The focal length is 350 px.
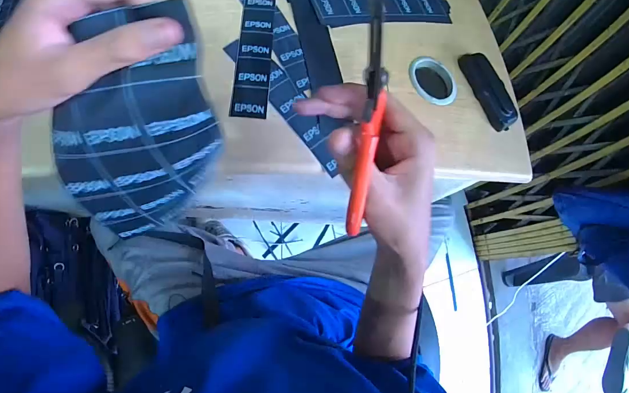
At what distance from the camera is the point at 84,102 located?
0.499 ft

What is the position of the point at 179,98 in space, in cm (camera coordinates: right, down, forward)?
(-6.3, -4.8, 15.6)

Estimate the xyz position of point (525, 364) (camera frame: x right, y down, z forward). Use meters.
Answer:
(0.930, 0.644, 1.146)

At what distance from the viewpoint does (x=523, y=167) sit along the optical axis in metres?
0.423

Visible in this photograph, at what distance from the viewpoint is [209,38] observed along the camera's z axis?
378mm

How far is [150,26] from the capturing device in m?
0.127

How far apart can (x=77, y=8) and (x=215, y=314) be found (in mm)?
430

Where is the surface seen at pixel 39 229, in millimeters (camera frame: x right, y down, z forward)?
(-641, 78, 646)

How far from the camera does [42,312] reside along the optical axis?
0.785 feet

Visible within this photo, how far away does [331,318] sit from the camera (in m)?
0.499

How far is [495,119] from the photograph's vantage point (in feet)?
1.345

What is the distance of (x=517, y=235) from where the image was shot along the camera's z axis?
93.4 centimetres

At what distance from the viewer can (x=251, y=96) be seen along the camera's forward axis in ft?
1.228
